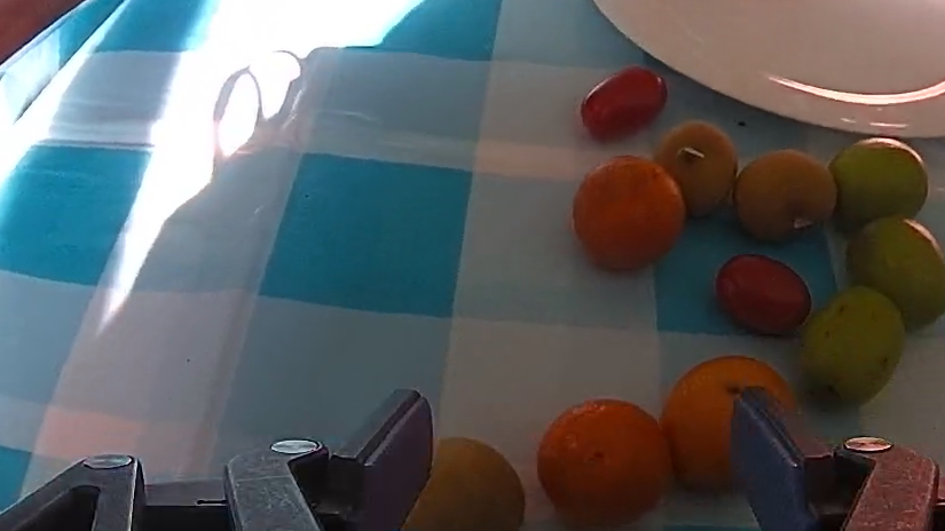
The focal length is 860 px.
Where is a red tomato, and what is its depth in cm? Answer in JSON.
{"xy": [631, 96], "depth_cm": 27.8}
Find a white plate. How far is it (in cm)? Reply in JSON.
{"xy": [855, 49], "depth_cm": 32.9}
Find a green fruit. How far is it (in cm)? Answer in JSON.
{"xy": [892, 256], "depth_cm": 22.9}
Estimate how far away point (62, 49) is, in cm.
29.5
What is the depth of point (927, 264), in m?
0.228
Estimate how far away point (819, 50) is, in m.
0.327
